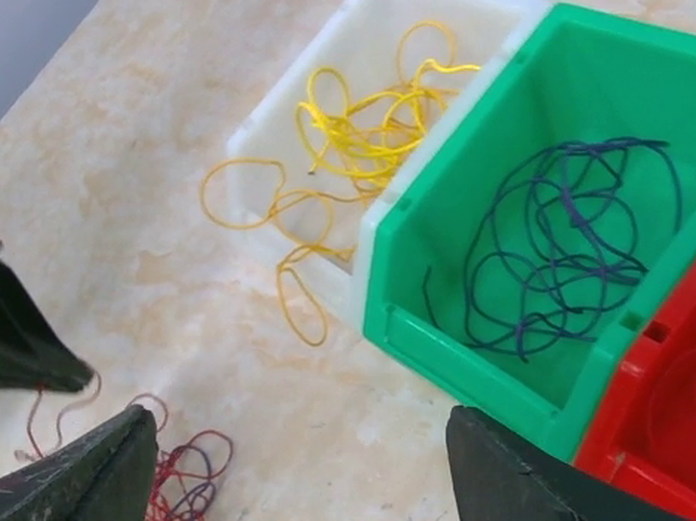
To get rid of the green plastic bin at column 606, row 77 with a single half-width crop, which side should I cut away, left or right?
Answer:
Right
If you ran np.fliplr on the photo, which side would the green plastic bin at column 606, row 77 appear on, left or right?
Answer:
Left
